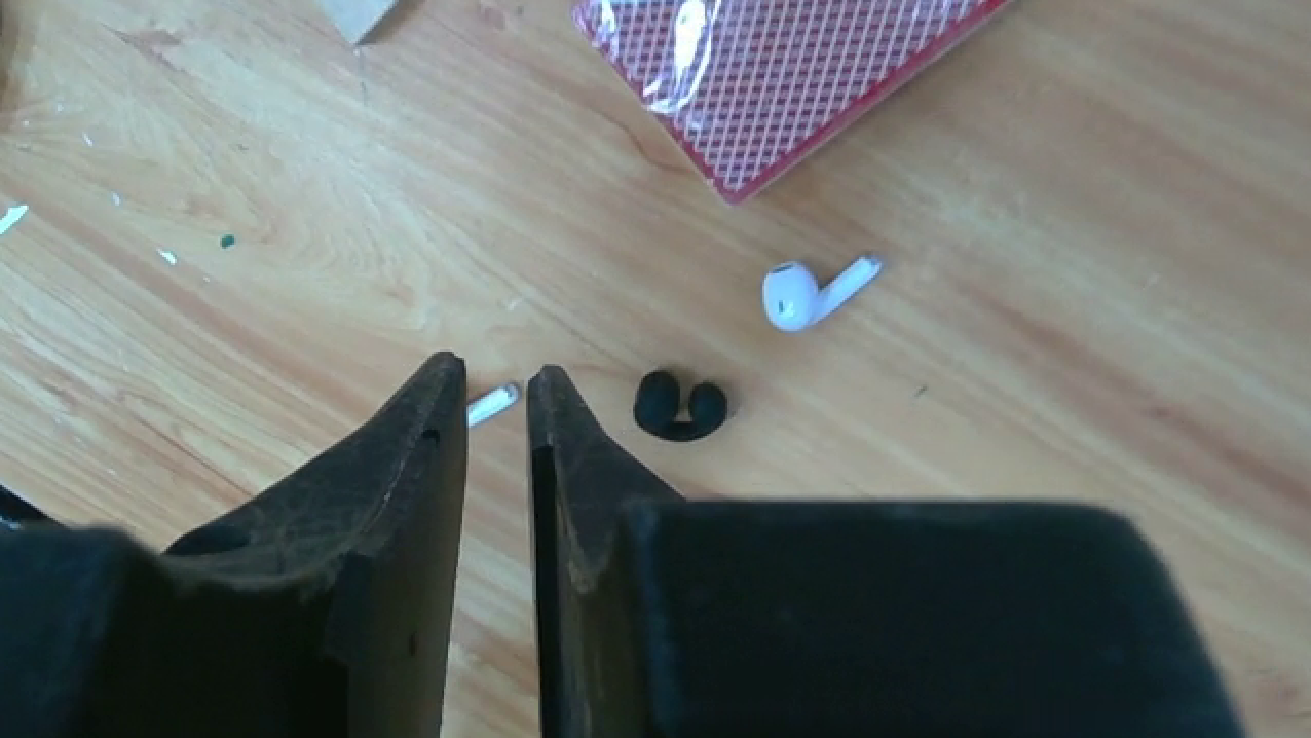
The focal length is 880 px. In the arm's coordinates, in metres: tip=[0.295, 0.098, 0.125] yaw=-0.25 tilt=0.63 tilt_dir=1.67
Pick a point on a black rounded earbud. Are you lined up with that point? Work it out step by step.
Black rounded earbud: at (662, 393)
Going straight down, the gripper lands at: (608, 216)
Gap right in the picture: about 0.017 m
Gap up in the picture: about -0.050 m
Picture right, in the arm's axes = (cos(yaw), sin(yaw)) = (cos(-0.25), sin(-0.25)) = (0.969, -0.247)
Picture up, in the arm's axes = (-sin(yaw), cos(yaw)) = (0.247, 0.969)
Move = gap right * picture right + gap up * picture up = 0.017 * (0.969, -0.247) + (-0.050) * (0.247, 0.969) = (0.004, -0.053) m
Goal = tip + move = (0.295, 0.098) + (0.004, -0.053) = (0.299, 0.045) m
Distance to move = sqrt(0.004^2 + (-0.053)^2) = 0.053 m
Lined up (within 0.02 m)? 0.053 >= 0.02, so no
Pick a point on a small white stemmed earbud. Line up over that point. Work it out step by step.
Small white stemmed earbud: at (802, 303)
Going straight down, the gripper lands at: (608, 216)
Gap right in the picture: about 0.054 m
Gap up in the picture: about -0.019 m
Picture right, in the arm's axes = (cos(yaw), sin(yaw)) = (cos(-0.25), sin(-0.25)) = (0.969, -0.247)
Picture up, in the arm's axes = (-sin(yaw), cos(yaw)) = (0.247, 0.969)
Move = gap right * picture right + gap up * picture up = 0.054 * (0.969, -0.247) + (-0.019) * (0.247, 0.969) = (0.048, -0.032) m
Goal = tip + move = (0.295, 0.098) + (0.048, -0.032) = (0.343, 0.066) m
Distance to move = sqrt(0.048^2 + (-0.032)^2) = 0.058 m
Lined up already (within 0.02 m)? 0.058 >= 0.02, so no
